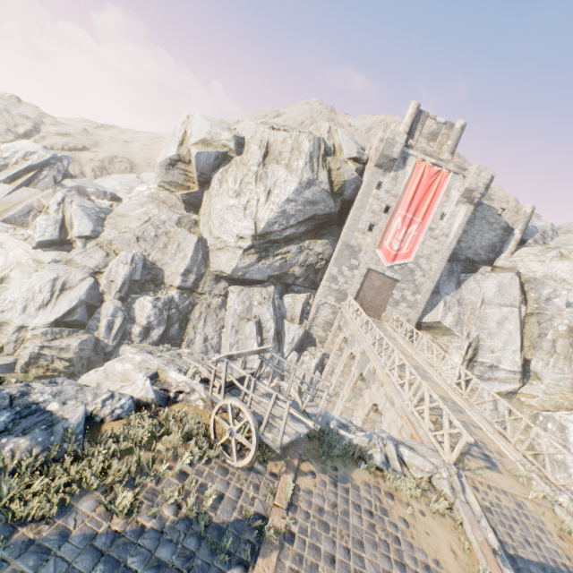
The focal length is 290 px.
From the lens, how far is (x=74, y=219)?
23516mm

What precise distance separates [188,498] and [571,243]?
3567 centimetres

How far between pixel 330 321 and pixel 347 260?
5661mm

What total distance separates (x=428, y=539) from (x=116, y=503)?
5.66m

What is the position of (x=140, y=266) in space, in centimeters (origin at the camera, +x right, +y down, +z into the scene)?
(-1159, -160, 2269)

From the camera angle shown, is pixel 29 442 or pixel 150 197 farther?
pixel 150 197

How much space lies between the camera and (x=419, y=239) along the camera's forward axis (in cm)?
2441

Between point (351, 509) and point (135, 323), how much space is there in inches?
801

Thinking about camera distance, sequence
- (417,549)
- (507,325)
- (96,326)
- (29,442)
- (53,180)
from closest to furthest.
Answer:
1. (29,442)
2. (417,549)
3. (96,326)
4. (507,325)
5. (53,180)

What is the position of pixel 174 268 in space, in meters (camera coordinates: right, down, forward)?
(-9.55, -1.56, 24.34)

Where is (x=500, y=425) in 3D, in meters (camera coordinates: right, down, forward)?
(16.38, 10.64, 21.89)

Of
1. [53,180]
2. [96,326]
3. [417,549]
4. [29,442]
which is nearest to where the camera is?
[29,442]

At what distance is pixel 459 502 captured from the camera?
21.8ft

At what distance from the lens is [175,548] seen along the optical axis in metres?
3.88

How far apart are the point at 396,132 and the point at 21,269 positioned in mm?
30331

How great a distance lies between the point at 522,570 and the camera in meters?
6.10

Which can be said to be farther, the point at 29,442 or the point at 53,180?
the point at 53,180

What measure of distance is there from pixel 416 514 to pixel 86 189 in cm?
3337

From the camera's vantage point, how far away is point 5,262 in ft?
69.4

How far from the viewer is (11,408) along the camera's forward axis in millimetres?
4523

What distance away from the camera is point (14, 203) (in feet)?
79.1

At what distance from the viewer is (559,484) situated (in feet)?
28.8
